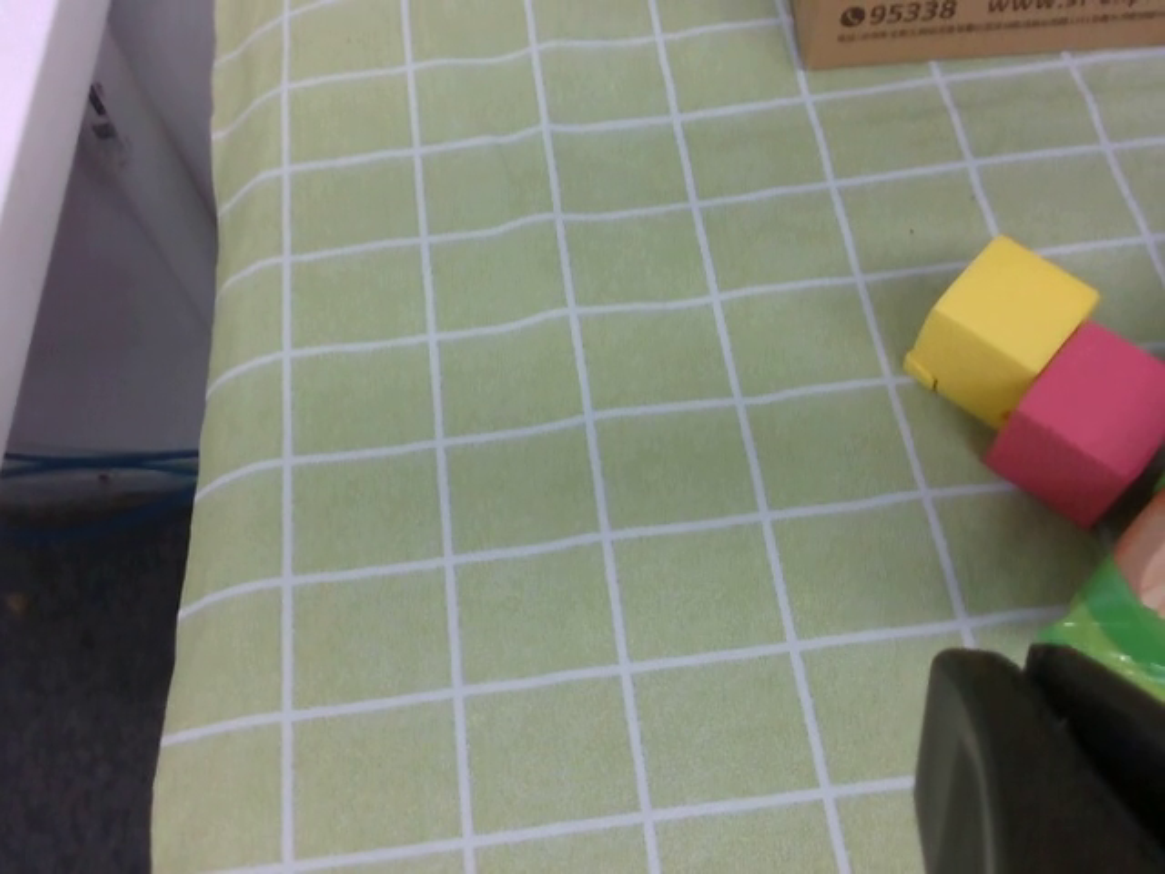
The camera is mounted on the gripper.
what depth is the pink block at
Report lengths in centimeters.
30.7
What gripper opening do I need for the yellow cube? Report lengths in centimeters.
5.0
